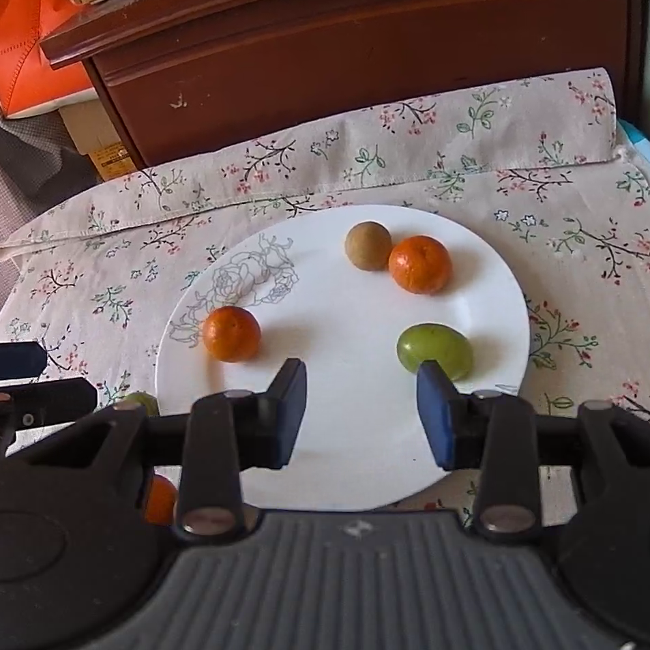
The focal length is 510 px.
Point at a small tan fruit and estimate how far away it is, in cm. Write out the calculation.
Pixel: (370, 241)
Edges: (368, 222), (368, 270)
Size in pixels = 270 - 222 = 48 px
True size: about 2.8 cm
Depth = focal length * true size / size in pixels = 510 * 2.8 / 48 = 29.8 cm
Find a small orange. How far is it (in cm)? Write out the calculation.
Pixel: (419, 262)
Edges: (388, 264), (451, 264)
Size in pixels = 451 - 388 = 63 px
True size: about 3.4 cm
Depth = focal length * true size / size in pixels = 510 * 3.4 / 63 = 27.5 cm
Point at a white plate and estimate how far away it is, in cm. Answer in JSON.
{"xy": [362, 453], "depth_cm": 21.8}
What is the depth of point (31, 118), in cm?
49.5
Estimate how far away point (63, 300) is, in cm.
35.5
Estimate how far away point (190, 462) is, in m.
0.070
